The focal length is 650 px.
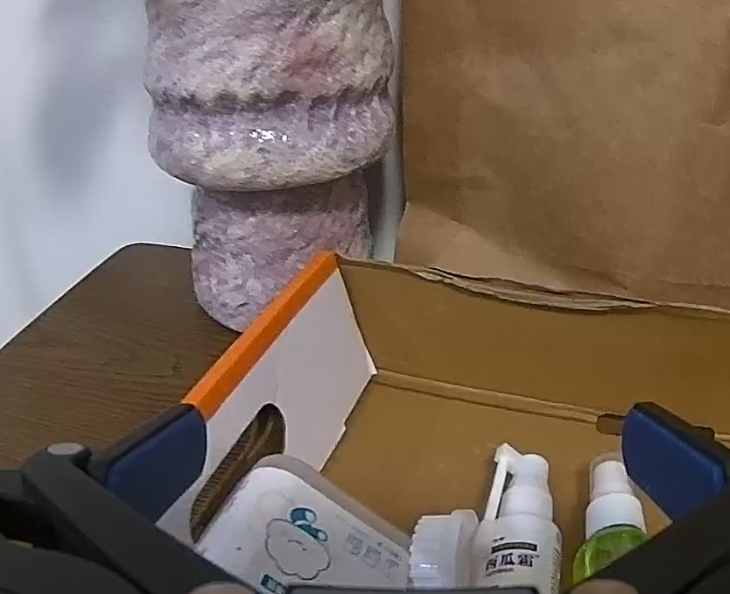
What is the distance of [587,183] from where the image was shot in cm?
31.4

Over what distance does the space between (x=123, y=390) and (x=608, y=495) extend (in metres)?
0.24

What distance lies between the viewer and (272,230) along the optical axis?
338 mm

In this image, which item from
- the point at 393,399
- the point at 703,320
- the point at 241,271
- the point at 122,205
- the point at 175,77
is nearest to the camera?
the point at 703,320

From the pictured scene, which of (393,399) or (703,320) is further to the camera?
(393,399)

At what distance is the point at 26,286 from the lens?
23.45 inches

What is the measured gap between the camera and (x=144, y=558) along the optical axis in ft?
0.23

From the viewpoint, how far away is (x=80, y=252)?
54.8cm

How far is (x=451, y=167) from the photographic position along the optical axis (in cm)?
35.2

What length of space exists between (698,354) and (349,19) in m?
0.22

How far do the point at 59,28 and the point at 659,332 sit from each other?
46.8 cm

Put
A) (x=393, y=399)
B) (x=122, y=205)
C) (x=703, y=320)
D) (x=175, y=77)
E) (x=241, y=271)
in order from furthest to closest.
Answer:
1. (x=122, y=205)
2. (x=241, y=271)
3. (x=393, y=399)
4. (x=175, y=77)
5. (x=703, y=320)

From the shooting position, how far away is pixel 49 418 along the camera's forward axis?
1.011 ft

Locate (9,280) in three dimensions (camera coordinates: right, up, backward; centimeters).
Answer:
(-36.6, 1.0, -60.1)

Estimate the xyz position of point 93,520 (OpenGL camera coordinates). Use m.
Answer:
(-0.036, -0.029, -0.077)

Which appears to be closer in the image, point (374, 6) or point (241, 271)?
point (374, 6)

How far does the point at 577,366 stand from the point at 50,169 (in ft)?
1.49

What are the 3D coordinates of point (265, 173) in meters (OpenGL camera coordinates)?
(-0.047, 0.057, -0.301)

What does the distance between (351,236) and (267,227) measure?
0.05 metres

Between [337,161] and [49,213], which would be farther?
[49,213]

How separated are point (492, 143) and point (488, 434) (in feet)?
0.49

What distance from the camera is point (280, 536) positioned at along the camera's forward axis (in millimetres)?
179

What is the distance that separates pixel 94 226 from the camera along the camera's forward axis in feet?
1.73
